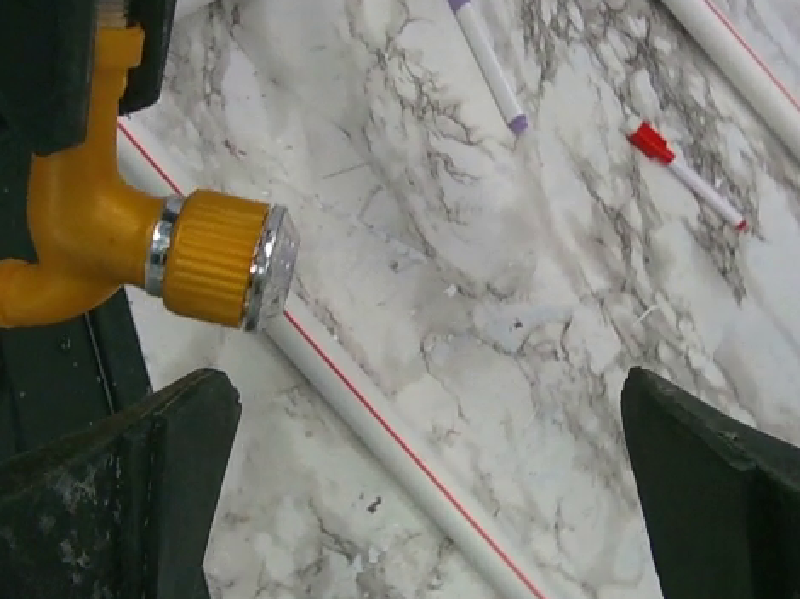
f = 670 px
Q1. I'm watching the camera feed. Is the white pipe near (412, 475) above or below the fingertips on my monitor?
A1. below

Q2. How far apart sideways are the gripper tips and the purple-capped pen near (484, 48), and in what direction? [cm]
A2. right 2.9 cm

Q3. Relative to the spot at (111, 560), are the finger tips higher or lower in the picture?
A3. higher

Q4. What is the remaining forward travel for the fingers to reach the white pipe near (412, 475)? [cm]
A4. roughly 7.6 cm

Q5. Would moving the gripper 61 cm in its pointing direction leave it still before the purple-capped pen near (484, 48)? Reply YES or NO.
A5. NO

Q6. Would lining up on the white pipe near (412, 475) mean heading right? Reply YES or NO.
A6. NO

